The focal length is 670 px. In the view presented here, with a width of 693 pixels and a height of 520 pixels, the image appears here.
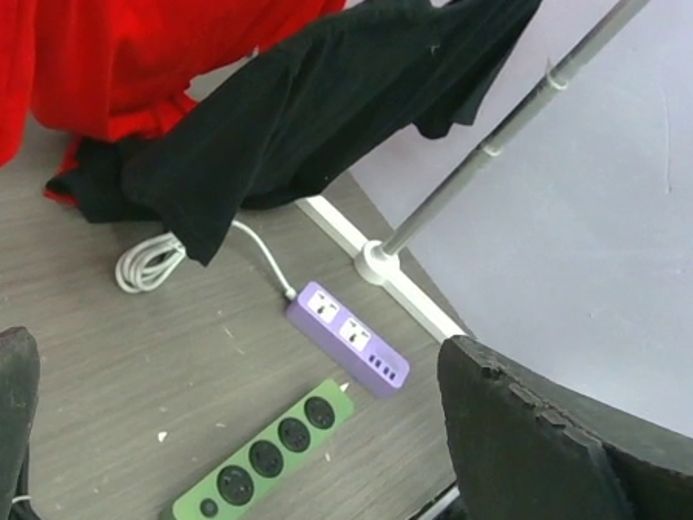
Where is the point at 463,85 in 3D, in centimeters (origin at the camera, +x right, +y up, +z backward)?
(14.0, 21.4, -84.5)

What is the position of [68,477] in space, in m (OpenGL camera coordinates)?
(-0.234, -0.184, -0.534)

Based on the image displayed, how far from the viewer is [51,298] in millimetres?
621

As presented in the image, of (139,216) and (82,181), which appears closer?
(82,181)

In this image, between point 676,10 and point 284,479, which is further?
point 676,10

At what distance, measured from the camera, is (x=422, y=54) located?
655 mm

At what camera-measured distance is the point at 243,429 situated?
0.664m

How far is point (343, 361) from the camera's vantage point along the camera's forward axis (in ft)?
2.587

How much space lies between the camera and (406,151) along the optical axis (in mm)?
1011

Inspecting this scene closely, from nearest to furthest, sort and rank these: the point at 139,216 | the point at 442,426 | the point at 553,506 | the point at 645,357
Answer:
the point at 553,506, the point at 139,216, the point at 442,426, the point at 645,357

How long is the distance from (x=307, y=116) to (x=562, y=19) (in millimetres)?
410

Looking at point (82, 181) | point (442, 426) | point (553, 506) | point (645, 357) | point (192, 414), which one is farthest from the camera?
point (645, 357)

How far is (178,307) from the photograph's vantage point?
0.705 meters

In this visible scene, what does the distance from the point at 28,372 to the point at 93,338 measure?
526 millimetres

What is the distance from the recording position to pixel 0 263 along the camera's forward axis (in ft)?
2.000

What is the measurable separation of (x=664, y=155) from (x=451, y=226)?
0.285 meters

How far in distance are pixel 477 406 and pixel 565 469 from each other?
0.105ft

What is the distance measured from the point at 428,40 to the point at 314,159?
0.205m

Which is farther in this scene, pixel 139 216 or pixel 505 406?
pixel 139 216

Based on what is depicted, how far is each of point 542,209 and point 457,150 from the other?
0.463 ft

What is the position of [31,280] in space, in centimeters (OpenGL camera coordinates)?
(-31.0, -2.0, -61.9)

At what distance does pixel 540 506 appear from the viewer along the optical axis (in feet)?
0.329

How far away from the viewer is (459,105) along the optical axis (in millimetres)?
875
